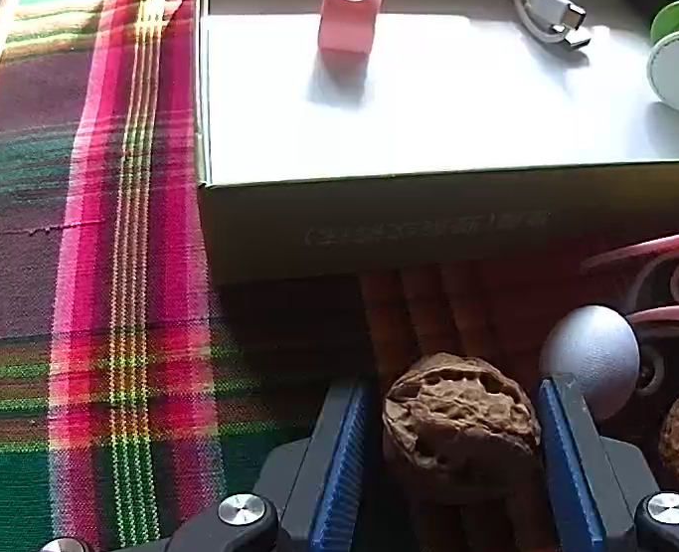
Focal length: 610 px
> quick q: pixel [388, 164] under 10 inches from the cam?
Yep.
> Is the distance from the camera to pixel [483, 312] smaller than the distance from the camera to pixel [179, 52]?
Yep.
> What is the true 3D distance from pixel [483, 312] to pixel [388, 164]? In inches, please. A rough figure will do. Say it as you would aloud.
Two inches.
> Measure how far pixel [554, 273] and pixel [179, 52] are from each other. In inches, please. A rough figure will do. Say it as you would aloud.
Five inches.
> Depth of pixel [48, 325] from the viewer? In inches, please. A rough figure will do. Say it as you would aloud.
Five inches.
